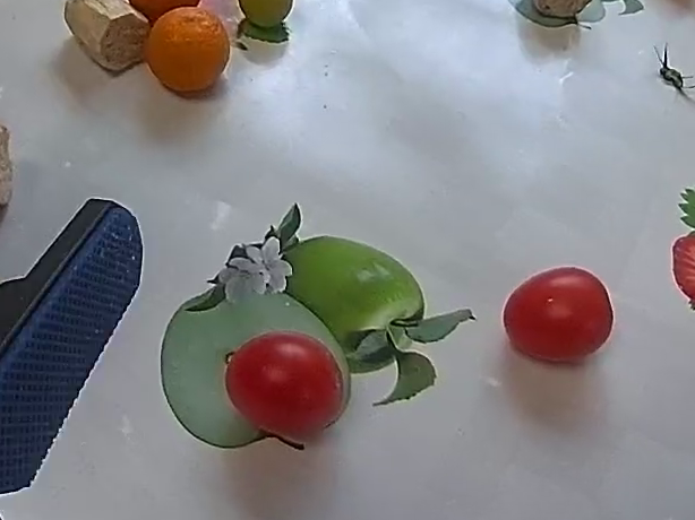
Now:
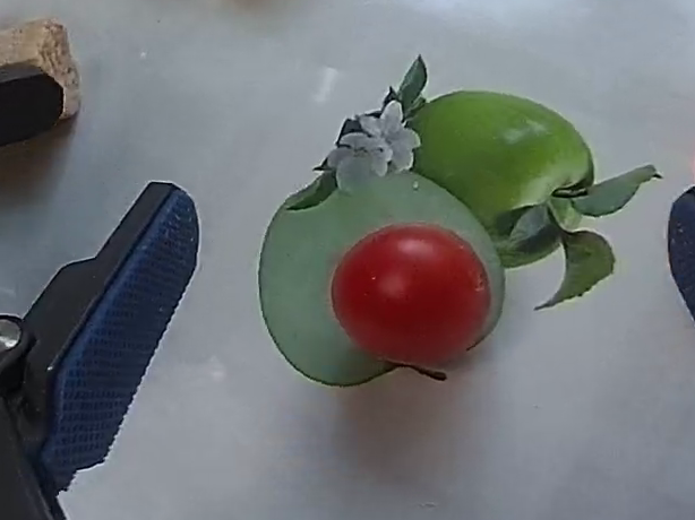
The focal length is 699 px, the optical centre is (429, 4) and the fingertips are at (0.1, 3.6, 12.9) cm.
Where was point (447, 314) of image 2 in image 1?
[314, 401]
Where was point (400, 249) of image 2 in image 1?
[279, 349]
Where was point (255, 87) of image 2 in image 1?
[161, 208]
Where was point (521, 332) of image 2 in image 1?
[362, 422]
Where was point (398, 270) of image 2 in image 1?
[277, 364]
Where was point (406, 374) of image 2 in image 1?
[275, 444]
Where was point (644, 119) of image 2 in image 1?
[467, 275]
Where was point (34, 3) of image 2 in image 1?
out of view
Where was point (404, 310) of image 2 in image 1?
[283, 393]
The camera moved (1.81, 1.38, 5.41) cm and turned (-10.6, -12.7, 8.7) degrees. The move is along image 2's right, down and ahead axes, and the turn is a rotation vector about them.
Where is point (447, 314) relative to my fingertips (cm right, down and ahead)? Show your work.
Same point in image 1: (314, 401)
Lens distortion: too large to triangulate
Depth by eye: about 12.5 cm
Right of the camera: about 0.3 cm
Down from the camera: about 6.0 cm
Offset = (right, down, depth) - fingertips = (0.3, 6.0, 12.5) - (0.1, 3.6, 12.9) = (0.2, 2.4, -0.4) cm
If I closed now, would that point be between the fingertips? no
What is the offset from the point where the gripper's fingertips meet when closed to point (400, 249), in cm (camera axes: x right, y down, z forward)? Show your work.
Same point in image 1: (279, 349)
Lens distortion: too large to triangulate
Depth by eye: about 13.1 cm
Right of the camera: about -0.6 cm
Down from the camera: about 4.8 cm
Offset = (right, down, depth) - fingertips = (-0.6, 4.8, 13.1) - (0.1, 3.6, 12.9) = (-0.7, 1.2, 0.2) cm
If I closed now, would that point be between the fingertips? maybe
